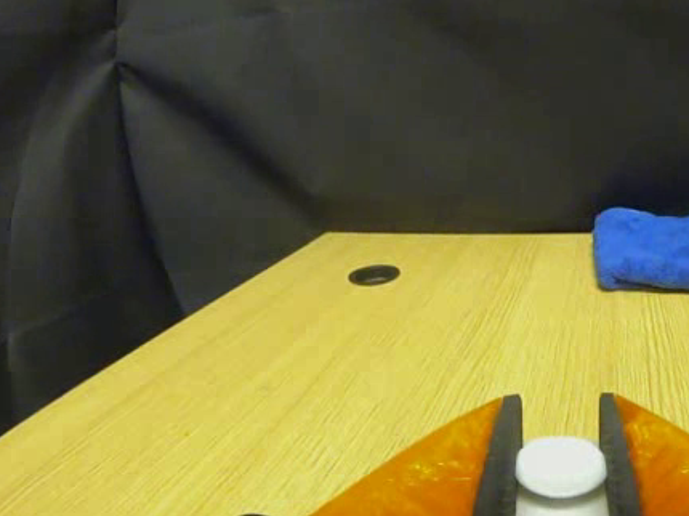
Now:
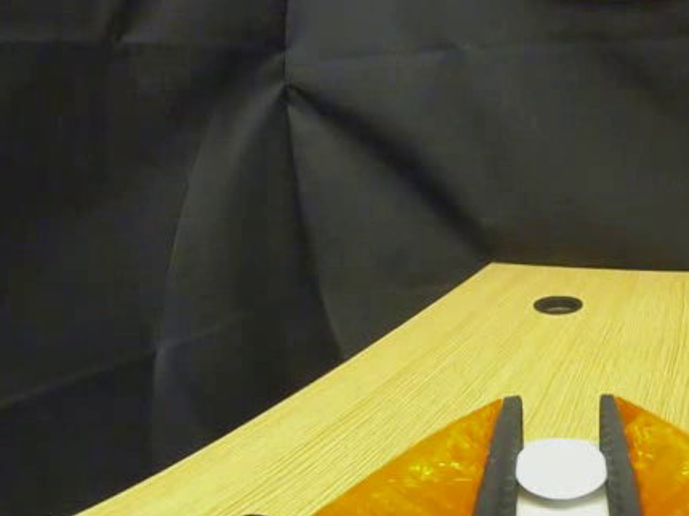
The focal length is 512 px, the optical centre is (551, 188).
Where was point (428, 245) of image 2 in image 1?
[263, 218]
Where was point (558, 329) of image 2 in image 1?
[363, 302]
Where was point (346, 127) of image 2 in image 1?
[174, 102]
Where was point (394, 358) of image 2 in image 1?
[193, 337]
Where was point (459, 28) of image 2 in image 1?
out of view
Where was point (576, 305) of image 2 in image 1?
[392, 275]
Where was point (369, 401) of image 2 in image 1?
[154, 381]
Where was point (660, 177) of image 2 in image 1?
[481, 134]
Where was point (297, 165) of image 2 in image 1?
[132, 145]
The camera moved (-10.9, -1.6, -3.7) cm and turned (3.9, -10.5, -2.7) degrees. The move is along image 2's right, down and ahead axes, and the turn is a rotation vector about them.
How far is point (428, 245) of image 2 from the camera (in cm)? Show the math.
In image 1: (263, 218)
Lens distortion: too large to triangulate
Depth ≈ 74.2 cm
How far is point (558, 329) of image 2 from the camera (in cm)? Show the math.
In image 1: (363, 302)
Lens distortion: too large to triangulate
Depth ≈ 51.5 cm
